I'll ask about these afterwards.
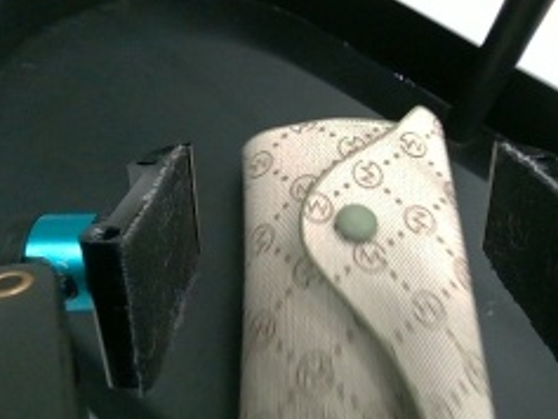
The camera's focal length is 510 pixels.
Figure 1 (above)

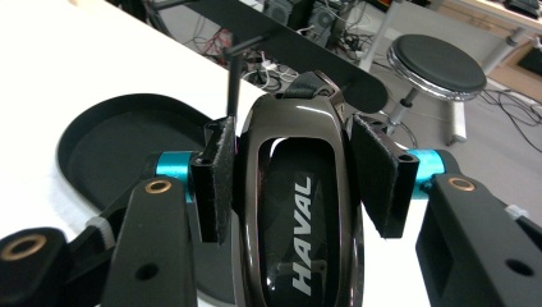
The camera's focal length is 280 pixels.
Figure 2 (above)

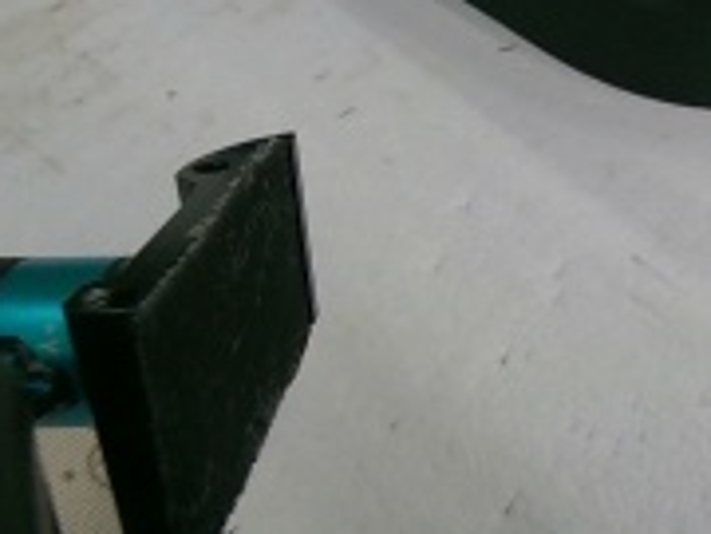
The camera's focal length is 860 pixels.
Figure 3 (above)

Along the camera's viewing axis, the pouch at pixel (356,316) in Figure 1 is twelve centimetres out.
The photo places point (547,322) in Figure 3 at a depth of nineteen centimetres.
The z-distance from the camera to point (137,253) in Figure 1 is eight centimetres.
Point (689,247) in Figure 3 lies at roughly twenty centimetres from the camera.
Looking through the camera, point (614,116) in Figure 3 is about twenty-three centimetres away.
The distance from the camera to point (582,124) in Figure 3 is twenty-two centimetres.
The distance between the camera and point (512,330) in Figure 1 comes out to fifteen centimetres.
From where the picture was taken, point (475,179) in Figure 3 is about twenty-two centimetres away.
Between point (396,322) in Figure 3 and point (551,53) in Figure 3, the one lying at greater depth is point (551,53) in Figure 3.
